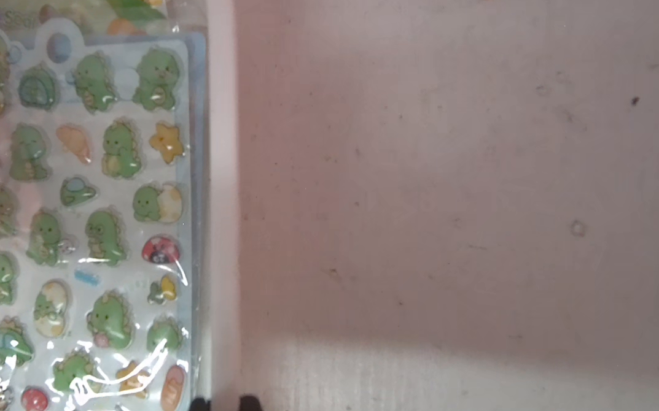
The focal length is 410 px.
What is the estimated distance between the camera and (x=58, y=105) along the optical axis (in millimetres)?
136

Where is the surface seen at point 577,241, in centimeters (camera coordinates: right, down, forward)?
(7.5, 1.0, 15.7)

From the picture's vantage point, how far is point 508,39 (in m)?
0.153

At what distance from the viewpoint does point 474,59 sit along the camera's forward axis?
0.500ft

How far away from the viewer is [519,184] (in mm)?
155

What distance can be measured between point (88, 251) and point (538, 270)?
15.7 centimetres

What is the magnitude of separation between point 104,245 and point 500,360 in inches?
5.60

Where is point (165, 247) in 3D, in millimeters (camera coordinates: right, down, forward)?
(-61, 15, 144)

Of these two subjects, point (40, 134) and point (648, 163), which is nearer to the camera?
point (40, 134)

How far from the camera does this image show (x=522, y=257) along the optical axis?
0.156 meters

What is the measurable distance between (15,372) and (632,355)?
0.216 metres

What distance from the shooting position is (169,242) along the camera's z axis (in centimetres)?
14.4

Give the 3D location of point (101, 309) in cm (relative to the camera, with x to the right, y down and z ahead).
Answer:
(-8.7, 3.8, 14.3)

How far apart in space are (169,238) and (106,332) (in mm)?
43

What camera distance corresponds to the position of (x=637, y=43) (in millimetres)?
156

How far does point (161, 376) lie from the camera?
14.7 cm

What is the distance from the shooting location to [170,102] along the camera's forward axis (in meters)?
0.140

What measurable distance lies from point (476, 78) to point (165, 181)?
0.112 meters

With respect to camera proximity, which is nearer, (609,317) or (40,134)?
(40,134)

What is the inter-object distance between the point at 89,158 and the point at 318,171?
85 millimetres
